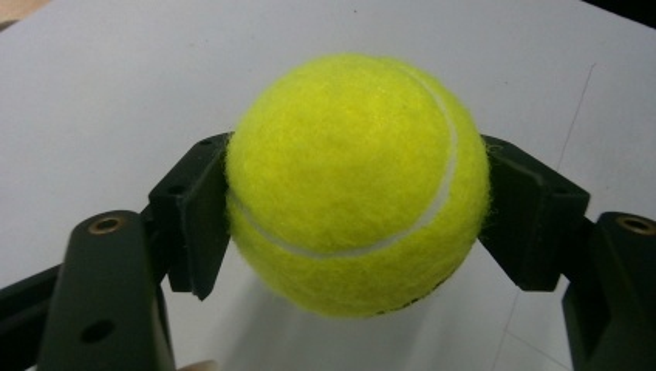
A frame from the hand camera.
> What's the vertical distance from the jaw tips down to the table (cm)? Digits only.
5.1
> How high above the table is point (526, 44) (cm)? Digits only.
0.0
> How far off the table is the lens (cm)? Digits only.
14.5
